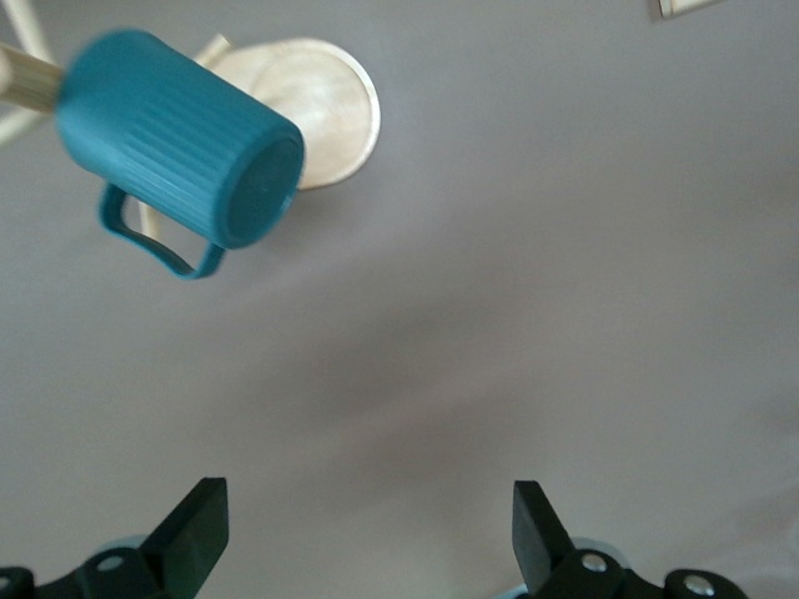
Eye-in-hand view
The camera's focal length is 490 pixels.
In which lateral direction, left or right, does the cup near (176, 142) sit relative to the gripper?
I'd say left.

